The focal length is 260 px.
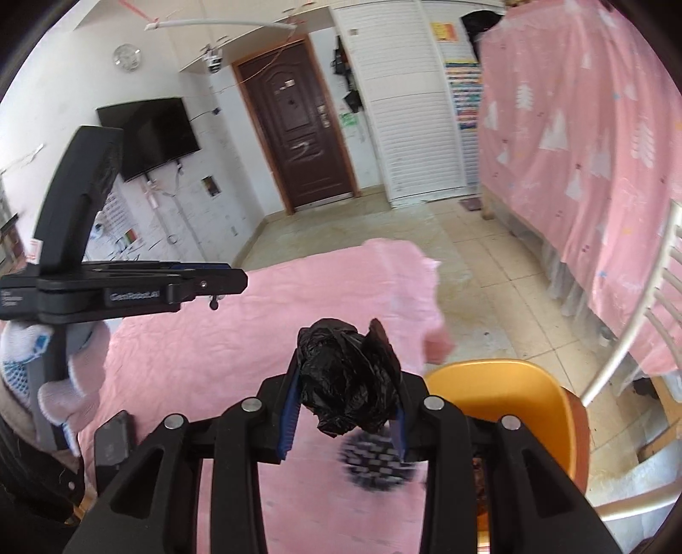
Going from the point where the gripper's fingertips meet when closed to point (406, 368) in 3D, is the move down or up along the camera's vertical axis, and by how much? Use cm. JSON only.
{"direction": "down", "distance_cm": 2.7}

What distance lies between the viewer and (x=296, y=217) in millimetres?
2876

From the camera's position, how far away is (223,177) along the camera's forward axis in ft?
7.308

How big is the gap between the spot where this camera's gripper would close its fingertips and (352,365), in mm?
33

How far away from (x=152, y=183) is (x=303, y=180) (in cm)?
182.9

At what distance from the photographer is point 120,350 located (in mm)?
344

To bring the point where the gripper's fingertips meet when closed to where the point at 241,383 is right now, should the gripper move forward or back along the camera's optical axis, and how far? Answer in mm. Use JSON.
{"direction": "forward", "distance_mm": 95}

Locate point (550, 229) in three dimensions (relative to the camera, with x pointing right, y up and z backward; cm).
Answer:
(103.5, 30.4, -96.4)

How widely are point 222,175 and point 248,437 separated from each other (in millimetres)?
2688

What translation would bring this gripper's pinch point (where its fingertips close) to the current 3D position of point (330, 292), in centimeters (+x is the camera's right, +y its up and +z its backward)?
(-1.4, 3.5, -16.3)

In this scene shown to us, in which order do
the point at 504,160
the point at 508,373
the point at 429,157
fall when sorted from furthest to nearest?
the point at 429,157 > the point at 504,160 > the point at 508,373

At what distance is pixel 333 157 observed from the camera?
8.744ft

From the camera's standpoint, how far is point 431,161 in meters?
2.081

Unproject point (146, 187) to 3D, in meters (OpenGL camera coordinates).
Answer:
(-1.262, 0.669, -1.241)

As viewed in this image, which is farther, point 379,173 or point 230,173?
point 379,173

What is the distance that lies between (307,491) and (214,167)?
2615 millimetres

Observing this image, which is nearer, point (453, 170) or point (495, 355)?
point (495, 355)

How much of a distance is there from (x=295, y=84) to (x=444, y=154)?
1.741 metres

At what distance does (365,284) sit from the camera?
287 mm

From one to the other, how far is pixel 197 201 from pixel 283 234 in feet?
3.290

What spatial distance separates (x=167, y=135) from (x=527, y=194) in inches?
94.82

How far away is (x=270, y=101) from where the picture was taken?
2249 mm

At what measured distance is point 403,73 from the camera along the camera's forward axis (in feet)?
5.169

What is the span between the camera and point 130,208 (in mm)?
1110

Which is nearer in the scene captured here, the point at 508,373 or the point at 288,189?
the point at 508,373

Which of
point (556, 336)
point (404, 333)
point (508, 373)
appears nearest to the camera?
point (404, 333)

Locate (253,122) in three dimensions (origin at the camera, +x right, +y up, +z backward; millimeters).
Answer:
(-972, 1866, -2337)
